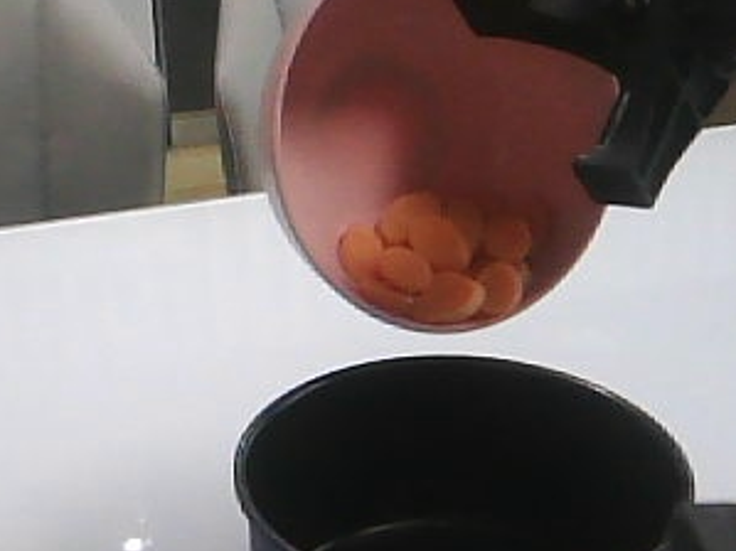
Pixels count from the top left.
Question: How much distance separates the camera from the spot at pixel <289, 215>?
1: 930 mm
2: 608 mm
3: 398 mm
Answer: 3

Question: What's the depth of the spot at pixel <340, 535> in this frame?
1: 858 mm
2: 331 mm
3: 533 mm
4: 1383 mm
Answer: 3

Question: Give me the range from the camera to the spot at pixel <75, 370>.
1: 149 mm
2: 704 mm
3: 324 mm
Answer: 2

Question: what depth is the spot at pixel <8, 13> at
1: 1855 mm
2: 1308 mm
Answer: 2

